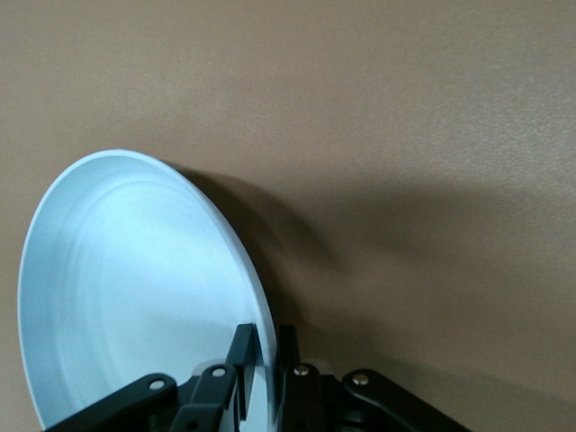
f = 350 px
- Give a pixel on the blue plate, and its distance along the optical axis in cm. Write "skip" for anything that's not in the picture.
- (135,288), 19.7 centimeters
